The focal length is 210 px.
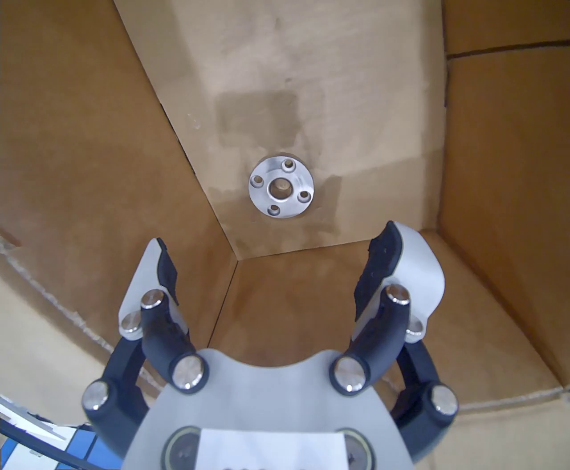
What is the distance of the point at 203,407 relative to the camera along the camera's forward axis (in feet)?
0.169

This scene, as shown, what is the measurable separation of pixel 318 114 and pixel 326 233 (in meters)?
0.114

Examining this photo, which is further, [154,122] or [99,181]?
[154,122]

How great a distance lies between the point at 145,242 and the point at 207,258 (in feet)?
0.228

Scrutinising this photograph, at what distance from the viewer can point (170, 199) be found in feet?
0.549

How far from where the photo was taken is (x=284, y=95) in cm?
16.2

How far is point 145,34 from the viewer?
14.7 centimetres

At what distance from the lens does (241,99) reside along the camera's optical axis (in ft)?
0.547

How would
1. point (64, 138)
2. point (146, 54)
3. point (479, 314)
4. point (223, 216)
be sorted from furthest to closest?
point (223, 216), point (146, 54), point (479, 314), point (64, 138)

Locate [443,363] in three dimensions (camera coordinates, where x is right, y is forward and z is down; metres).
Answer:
(0.099, 0.117, 0.081)

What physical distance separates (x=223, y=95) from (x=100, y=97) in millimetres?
82

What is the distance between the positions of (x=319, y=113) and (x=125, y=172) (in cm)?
14.5

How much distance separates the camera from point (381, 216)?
207mm

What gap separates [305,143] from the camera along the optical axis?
7.04 inches

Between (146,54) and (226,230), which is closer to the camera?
(146,54)

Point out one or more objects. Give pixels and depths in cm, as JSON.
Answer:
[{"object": "box floor", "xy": [356, 111], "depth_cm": 16.2}, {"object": "round metal flange", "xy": [281, 186], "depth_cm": 18.5}]

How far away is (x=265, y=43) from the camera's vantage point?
145mm

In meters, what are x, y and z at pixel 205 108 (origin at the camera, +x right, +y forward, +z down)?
(-0.059, 0.173, -0.098)
